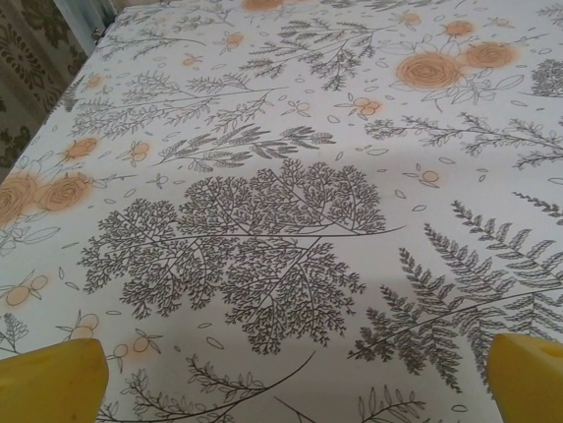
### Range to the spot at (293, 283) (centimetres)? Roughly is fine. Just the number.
17

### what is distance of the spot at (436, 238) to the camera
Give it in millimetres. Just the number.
173

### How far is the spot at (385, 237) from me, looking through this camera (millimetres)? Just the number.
178

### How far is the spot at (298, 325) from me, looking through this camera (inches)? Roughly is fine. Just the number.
6

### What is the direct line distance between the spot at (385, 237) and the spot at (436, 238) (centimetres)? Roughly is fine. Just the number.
2

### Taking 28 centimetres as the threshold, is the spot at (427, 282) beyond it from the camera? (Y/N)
N.

